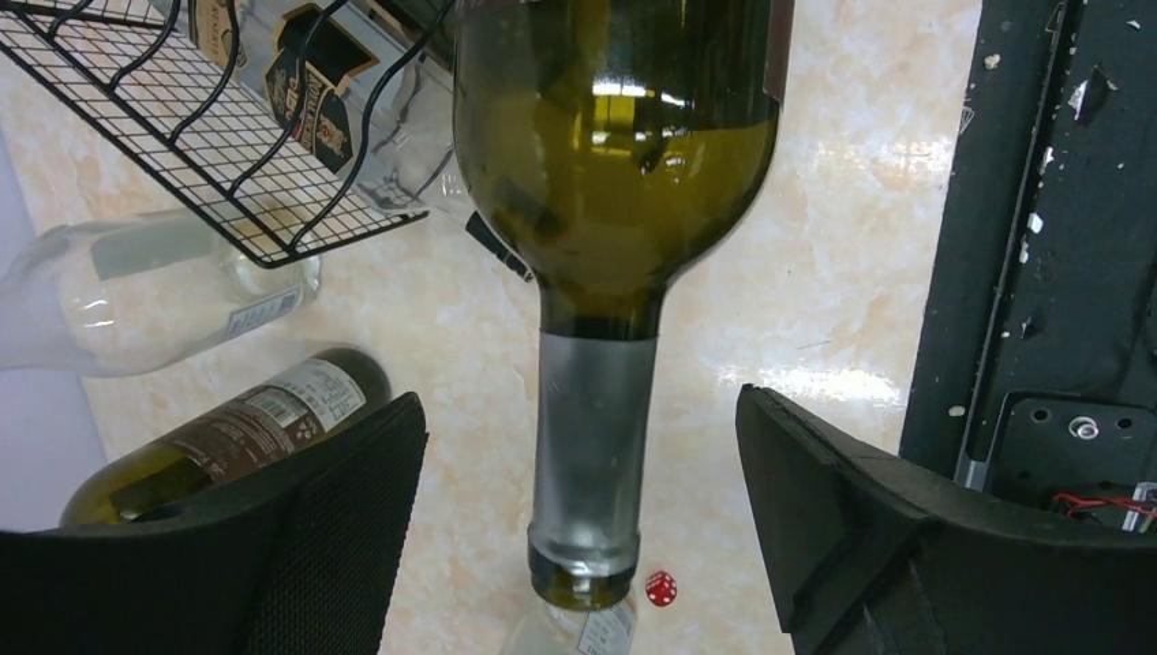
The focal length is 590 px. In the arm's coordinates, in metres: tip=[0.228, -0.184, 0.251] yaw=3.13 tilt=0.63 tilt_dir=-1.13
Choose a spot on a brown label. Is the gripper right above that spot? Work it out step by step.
Brown label: pixel (777, 47)
Spot straight below the gripper: (588, 404)
Error right in the picture ≈ 0.038 m
Error up in the picture ≈ 0.081 m
Picture right, in the arm's axes = (cos(yaw), sin(yaw)) = (cos(3.13), sin(3.13)) = (-1.000, 0.012)
Picture up, in the arm's axes = (-sin(yaw), cos(yaw)) = (-0.012, -1.000)
Move = error right × picture right + error up × picture up = 0.038 × (-1.000, 0.012) + 0.081 × (-0.012, -1.000) = (-0.039, -0.081) m
New position = tip + move = (0.228, -0.184) + (-0.039, -0.081) = (0.189, -0.265) m
Length of the move = √((-0.039)² + (-0.081)²) = 0.090 m
Lined up (within 0.02 m)? 0.090 ≥ 0.02, so no
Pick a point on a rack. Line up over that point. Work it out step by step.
Rack: pixel (299, 204)
Spot straight below the gripper: (588, 404)
Error right in the picture ≈ -0.292 m
Error up in the picture ≈ 0.019 m
Picture right, in the arm's axes = (cos(yaw), sin(yaw)) = (cos(3.13), sin(3.13)) = (-1.000, 0.012)
Picture up, in the arm's axes = (-sin(yaw), cos(yaw)) = (-0.012, -1.000)
Move = error right × picture right + error up × picture up = -0.292 × (-1.000, 0.012) + 0.019 × (-0.012, -1.000) = (0.292, -0.023) m
New position = tip + move = (0.228, -0.184) + (0.292, -0.023) = (0.520, -0.207) m
Length of the move = √(0.292² + (-0.023)²) = 0.293 m
Lined up already (within 0.02 m)? 0.293 ≥ 0.02, so no
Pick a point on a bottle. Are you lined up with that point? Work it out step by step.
Bottle: pixel (620, 94)
Spot straight below the gripper: (588, 404)
Error right in the picture ≈ 0.012 m
Error up in the picture ≈ 0.071 m
Picture right, in the arm's axes = (cos(yaw), sin(yaw)) = (cos(3.13), sin(3.13)) = (-1.000, 0.012)
Picture up, in the arm's axes = (-sin(yaw), cos(yaw)) = (-0.012, -1.000)
Move = error right × picture right + error up × picture up = 0.012 × (-1.000, 0.012) + 0.071 × (-0.012, -1.000) = (-0.013, -0.071) m
New position = tip + move = (0.228, -0.184) + (-0.013, -0.071) = (0.215, -0.255) m
Length of the move = √((-0.013)² + (-0.071)²) = 0.072 m
Lined up (within 0.02 m)? 0.072 ≥ 0.02, so no
